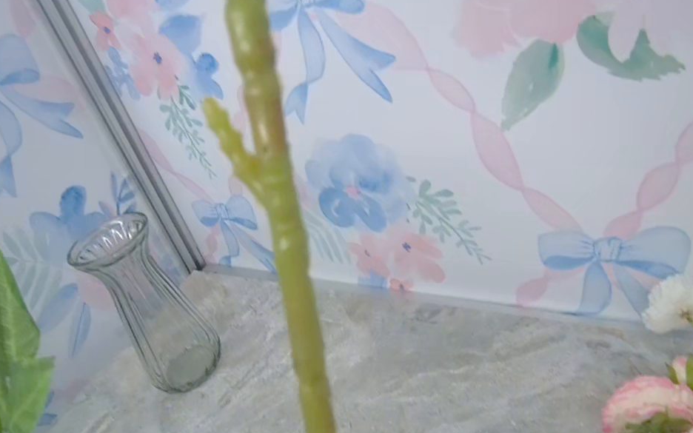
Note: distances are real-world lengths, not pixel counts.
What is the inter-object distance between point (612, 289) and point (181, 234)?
68.8cm

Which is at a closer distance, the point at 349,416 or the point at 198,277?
the point at 349,416

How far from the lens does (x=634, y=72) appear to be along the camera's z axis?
1.432 ft

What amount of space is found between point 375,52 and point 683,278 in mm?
388

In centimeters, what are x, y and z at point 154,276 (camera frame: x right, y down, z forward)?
(-23.4, 7.0, 59.8)

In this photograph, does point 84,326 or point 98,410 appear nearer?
point 98,410

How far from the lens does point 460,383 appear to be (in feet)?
1.758

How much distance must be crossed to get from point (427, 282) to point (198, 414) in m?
0.340

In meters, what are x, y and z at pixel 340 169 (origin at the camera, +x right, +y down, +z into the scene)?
(-0.010, -0.055, 0.654)

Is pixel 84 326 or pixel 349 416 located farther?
pixel 84 326

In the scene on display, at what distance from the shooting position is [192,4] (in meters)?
0.629

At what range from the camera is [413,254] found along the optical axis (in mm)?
672

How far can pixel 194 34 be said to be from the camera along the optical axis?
65.2 cm

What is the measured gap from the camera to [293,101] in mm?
633

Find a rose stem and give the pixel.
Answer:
(287, 243)

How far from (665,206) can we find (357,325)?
0.373 meters

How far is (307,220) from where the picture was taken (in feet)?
2.427

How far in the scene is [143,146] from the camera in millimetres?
825
